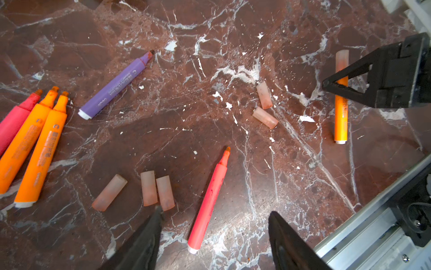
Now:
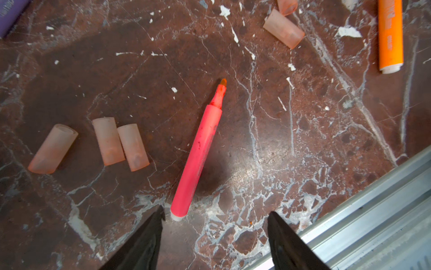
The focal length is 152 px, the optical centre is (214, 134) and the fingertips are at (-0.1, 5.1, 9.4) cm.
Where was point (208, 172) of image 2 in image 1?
[216, 214]
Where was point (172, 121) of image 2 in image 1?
[192, 174]
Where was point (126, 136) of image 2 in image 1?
[161, 184]
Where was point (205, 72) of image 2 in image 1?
[216, 141]
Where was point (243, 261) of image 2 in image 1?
out of view
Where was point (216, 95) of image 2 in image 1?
[223, 157]
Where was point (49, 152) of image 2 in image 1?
[107, 195]
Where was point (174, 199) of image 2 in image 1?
[191, 234]
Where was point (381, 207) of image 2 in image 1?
[349, 248]
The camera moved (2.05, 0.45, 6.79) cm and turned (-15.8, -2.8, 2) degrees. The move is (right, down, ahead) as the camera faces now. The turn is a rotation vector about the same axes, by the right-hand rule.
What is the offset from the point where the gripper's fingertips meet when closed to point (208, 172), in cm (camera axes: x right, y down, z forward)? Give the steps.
In image 1: (216, 214)
Lens distortion: small
Without the rotation = (216, 214) rotated by (15.8, 2.8, -2) degrees = (225, 166)
Disparity in x = 225 - 208 = 17 px
Pixels from centre = 225 - 214 = 11 px
Depth = (focal length * move right - pixels from centre * move ahead) / disparity = (152 * 2.05 - 11 * 6.79) / 17 = (311.6 - 74.69) / 17 = 236.91 / 17 = 13.9 cm
Right of the camera ≈ -0.6 cm
Down from the camera ≈ 3.3 cm
Offset = (right, down, depth) - fingertips = (-0.6, 3.3, 13.9) - (-0.1, 5.1, 9.4) = (-0.5, -1.8, 4.5) cm
Is that point where the fingertips would close? no
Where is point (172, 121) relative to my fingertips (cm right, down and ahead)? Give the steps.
In image 1: (192, 174)
Lens distortion: small
Without the rotation = (192, 174) rotated by (15.8, 2.8, -2) degrees = (201, 132)
Disparity in x = 201 - 172 = 29 px
Pixels from centre = 201 - 214 = -13 px
Depth = (focal length * move right - pixels from centre * move ahead) / disparity = (152 * 2.05 - (-13) * 6.79) / 29 = (311.6 - (-88.27)) / 29 = 399.87 / 29 = 13.8 cm
Right of the camera = (x - centre x) * depth / focal length = (172 - 214) * 13.8 / 152 = -3.8 cm
Down from the camera = (y - centre y) * depth / focal length = (121 - 134) * 13.8 / 152 = -1.2 cm
Offset = (right, down, depth) - fingertips = (-3.8, -1.2, 13.8) - (-0.1, 5.1, 9.4) = (-3.7, -6.3, 4.4) cm
Is that point where the fingertips would close? no
